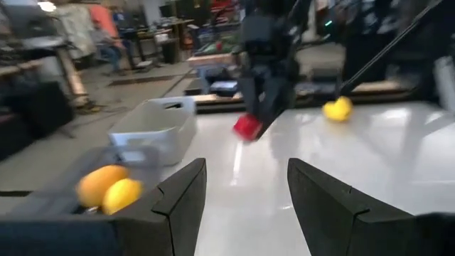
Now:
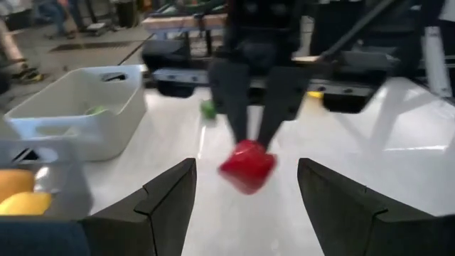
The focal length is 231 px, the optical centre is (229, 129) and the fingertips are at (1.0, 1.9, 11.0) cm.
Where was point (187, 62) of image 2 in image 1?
[230, 93]
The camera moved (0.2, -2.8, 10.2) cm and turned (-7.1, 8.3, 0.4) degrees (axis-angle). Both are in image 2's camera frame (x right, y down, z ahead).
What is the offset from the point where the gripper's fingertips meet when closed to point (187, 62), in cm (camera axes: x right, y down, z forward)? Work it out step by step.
In image 1: (230, 93)
Lens distortion: small
Corrected for the turn = (230, 93) rotated by (7.1, -8.3, -0.4) degrees = (195, 62)
Shift in x = 195 - 187 = 8 px, too small to triangulate
Depth by eye: about 18.8 cm
Right of the camera = (x - centre x) * depth / focal length = (187 - 229) * 18.8 / 231 = -3.4 cm
Down from the camera = (y - centre y) * depth / focal length = (62 - 129) * 18.8 / 231 = -5.5 cm
Offset = (right, down, depth) - fingertips = (-3.4, -5.5, 18.8) - (1.0, 1.9, 11.0) = (-4.4, -7.4, 7.8) cm
Between the fingers? no
